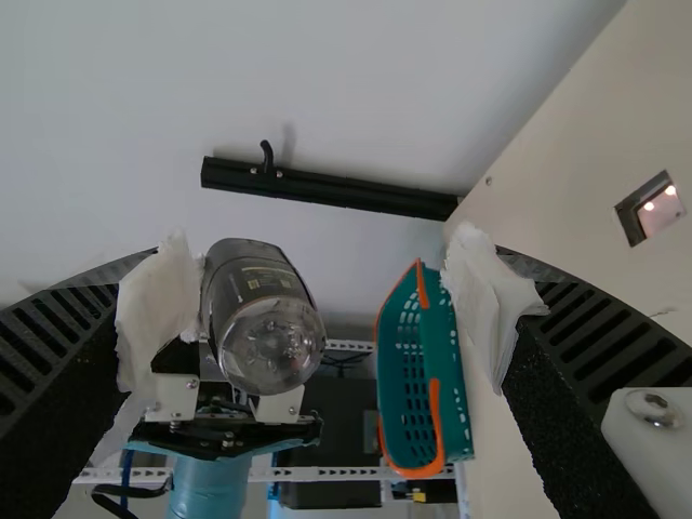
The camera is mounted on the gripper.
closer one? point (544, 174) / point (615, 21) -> I'd say point (615, 21).
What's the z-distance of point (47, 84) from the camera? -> Roughly 59.9 centimetres from the viewpoint.
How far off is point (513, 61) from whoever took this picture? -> The depth is 55.8 centimetres.
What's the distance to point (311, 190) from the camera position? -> Roughly 75.3 centimetres from the viewpoint.
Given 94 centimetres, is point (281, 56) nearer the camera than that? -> Yes
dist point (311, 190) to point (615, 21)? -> Approximately 48.2 centimetres.
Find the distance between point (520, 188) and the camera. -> That's 60.0 centimetres.
